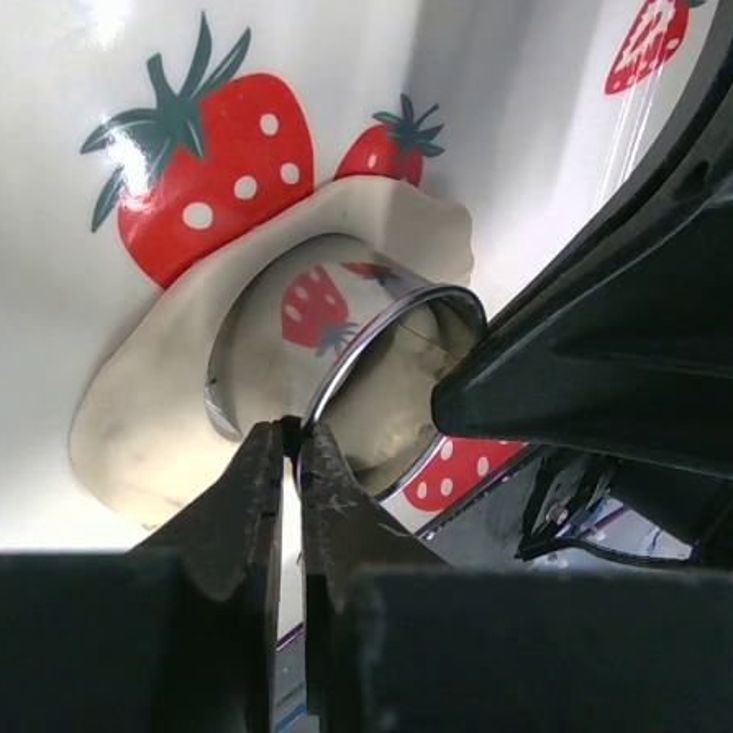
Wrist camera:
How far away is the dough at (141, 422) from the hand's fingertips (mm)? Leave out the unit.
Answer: 31
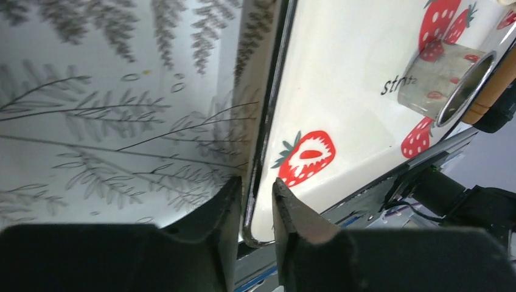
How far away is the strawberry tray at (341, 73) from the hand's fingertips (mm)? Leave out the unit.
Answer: 78
